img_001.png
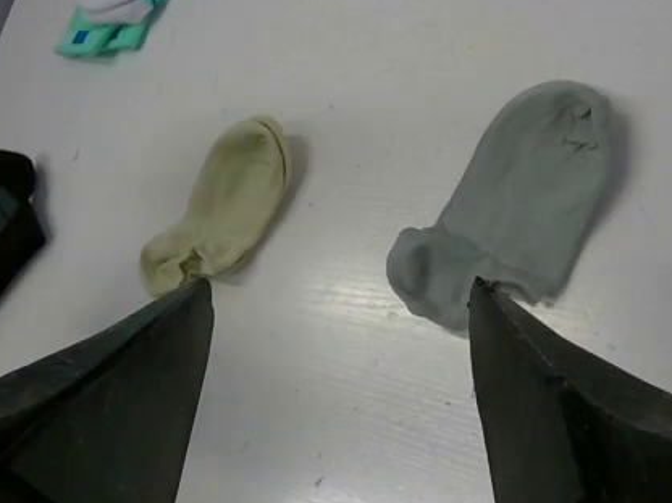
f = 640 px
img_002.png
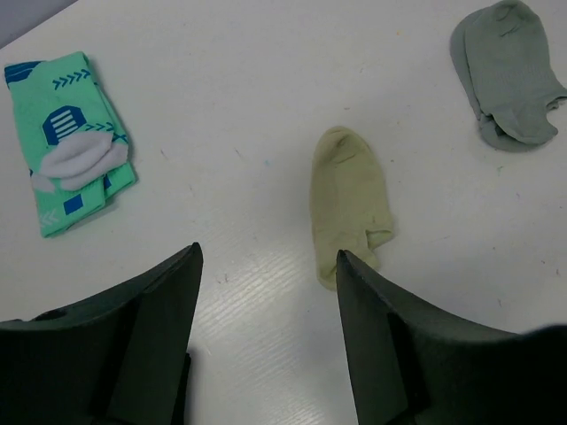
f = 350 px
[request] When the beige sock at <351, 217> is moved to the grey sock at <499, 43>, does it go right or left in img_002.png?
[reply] Right
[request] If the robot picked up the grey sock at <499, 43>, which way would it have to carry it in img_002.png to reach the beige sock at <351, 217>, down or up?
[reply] Down
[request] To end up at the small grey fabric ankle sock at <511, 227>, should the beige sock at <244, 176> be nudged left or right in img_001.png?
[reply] Right
